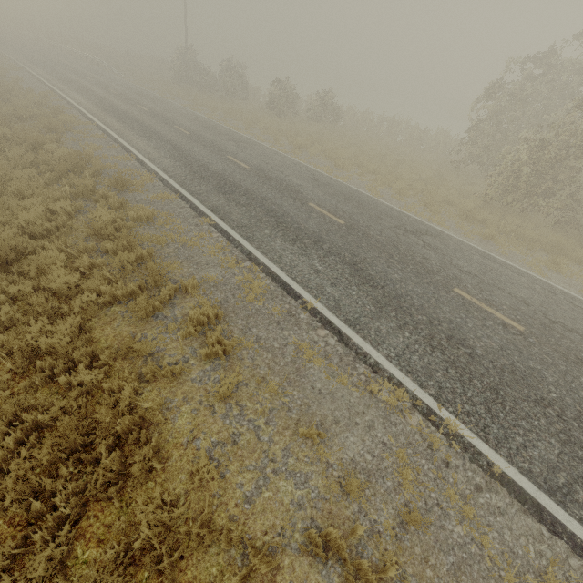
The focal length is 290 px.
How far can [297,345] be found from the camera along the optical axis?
5945 mm

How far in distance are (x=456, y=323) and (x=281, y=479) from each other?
16.9 feet

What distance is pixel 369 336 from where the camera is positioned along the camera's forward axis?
20.3 feet

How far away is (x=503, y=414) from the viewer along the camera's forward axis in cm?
511

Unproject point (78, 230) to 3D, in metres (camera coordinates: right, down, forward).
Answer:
(-5.91, -1.68, 8.09)

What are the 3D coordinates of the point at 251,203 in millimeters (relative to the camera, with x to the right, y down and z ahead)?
(-1410, -3129, 10375)

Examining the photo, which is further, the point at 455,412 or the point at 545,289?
the point at 545,289

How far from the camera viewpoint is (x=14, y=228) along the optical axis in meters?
7.07

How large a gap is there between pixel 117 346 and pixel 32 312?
185 cm

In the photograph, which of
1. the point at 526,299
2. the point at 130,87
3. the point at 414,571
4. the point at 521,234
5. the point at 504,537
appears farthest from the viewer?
the point at 130,87

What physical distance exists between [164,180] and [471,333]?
11.3 m

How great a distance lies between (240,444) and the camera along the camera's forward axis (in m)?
4.33

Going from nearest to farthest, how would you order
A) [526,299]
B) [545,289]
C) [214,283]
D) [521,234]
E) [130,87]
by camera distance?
[214,283], [526,299], [545,289], [521,234], [130,87]

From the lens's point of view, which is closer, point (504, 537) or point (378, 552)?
point (378, 552)

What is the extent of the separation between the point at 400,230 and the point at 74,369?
9.96 metres

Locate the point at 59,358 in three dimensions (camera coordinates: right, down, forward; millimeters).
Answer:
(-3939, 1138, 4953)

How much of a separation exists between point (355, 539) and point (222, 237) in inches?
296

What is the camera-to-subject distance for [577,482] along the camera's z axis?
4.39m

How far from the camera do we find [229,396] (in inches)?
193

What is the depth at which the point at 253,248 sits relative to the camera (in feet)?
27.1

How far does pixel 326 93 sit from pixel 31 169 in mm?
22158

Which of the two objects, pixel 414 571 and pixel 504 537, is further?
pixel 504 537

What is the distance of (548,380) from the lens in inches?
228
